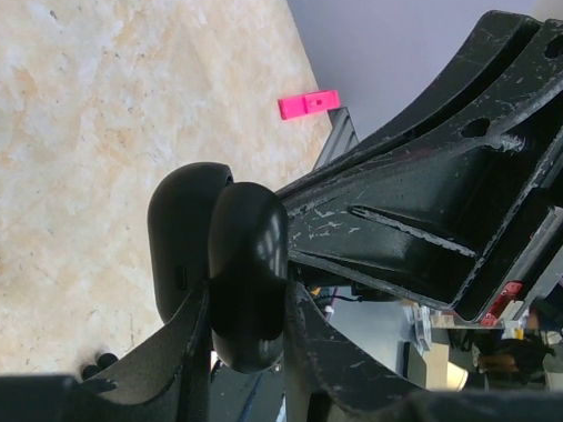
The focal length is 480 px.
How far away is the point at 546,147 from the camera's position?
15.7cm

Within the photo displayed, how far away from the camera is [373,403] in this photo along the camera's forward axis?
67 millimetres

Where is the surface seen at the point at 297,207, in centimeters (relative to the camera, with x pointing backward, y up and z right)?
(-15.8, 0.1, 0.5)

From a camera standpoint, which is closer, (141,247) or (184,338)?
(184,338)

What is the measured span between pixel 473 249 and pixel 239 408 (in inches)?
13.60

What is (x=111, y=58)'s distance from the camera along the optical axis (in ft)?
1.18

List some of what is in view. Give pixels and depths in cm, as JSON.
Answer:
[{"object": "black charging case", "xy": [217, 259], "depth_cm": 13.0}]

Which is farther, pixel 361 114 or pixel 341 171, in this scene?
pixel 361 114

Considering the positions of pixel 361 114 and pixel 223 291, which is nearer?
pixel 223 291

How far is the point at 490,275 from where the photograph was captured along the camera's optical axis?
17.0 centimetres

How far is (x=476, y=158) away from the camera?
0.17 meters

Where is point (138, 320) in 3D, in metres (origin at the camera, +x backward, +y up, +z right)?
(-0.354, -0.083, -0.109)

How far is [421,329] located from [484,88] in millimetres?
888

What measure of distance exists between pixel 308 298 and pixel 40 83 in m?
0.26

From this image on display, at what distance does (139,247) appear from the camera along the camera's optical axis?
0.36 meters

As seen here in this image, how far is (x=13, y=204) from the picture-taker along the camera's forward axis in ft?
0.91

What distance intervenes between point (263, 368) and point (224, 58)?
16.18 inches

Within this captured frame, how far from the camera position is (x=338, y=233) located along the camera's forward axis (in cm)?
16.6
